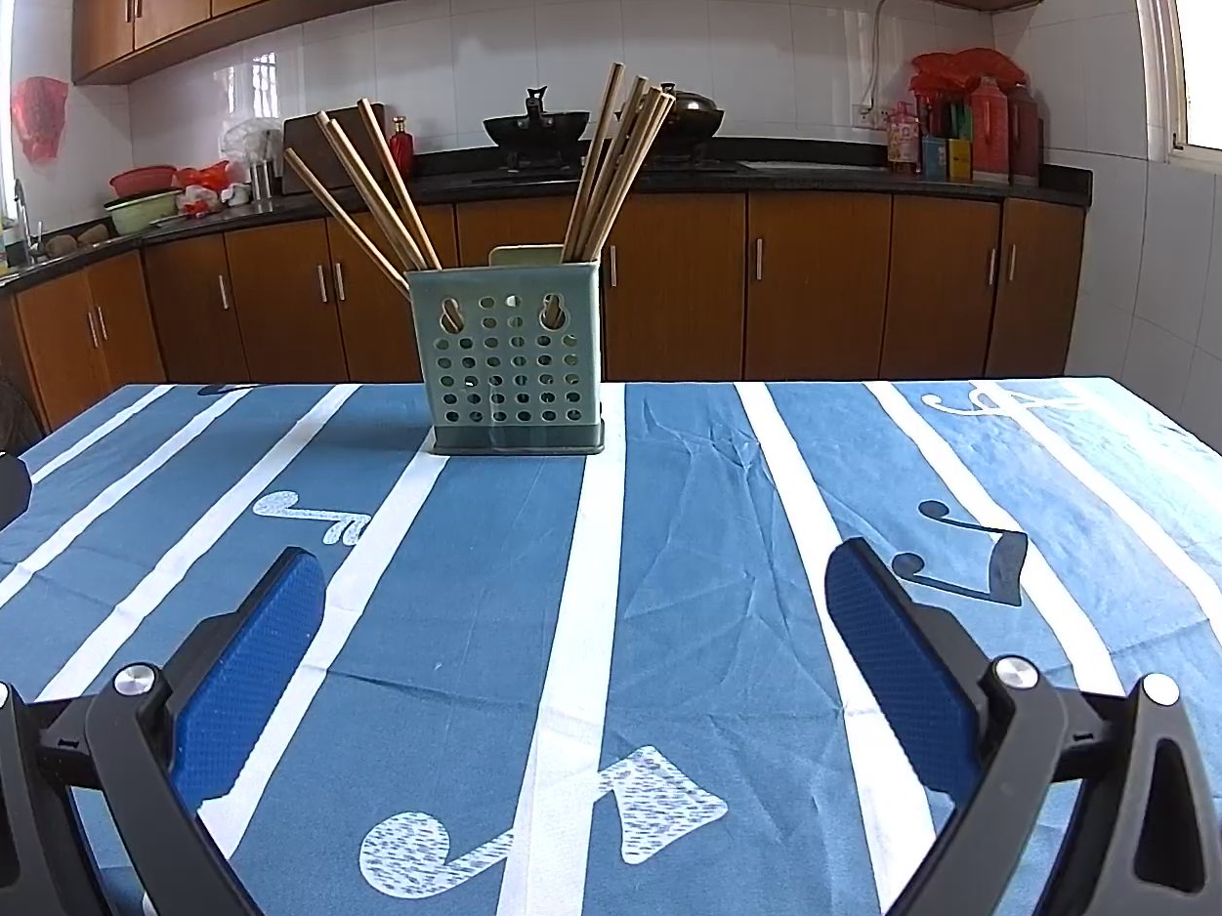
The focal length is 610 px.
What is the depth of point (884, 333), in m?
1.545
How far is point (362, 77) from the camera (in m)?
1.919
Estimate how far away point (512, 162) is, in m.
1.745
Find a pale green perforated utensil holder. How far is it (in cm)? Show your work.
Position in the image: (504, 334)
Edge pixels: (419, 353), (599, 348)
Apparent size = sqrt((599 - 419)^2 + (353 - 348)^2) = 180 px
True size: about 12.8 cm
Distance from the camera = focal length * true size / apparent size = 610 * 12.8 / 180 = 43.4 cm
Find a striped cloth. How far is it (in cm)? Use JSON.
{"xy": [574, 748], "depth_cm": 21.1}
